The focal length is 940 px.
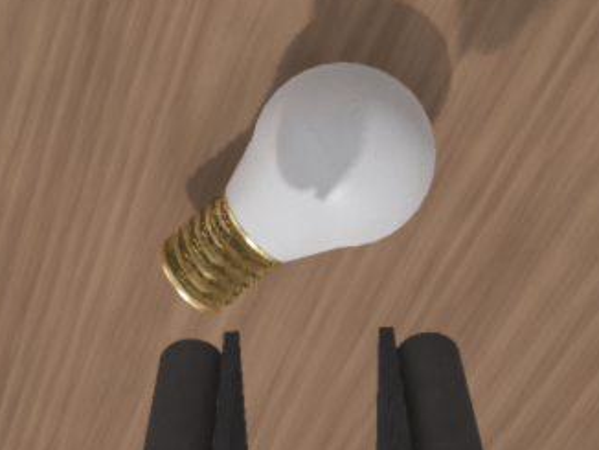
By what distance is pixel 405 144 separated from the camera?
0.480 ft

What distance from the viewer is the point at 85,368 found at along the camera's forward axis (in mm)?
198

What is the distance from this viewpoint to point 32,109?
0.169 meters

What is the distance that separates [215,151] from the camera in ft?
0.573

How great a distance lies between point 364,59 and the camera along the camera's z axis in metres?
0.167
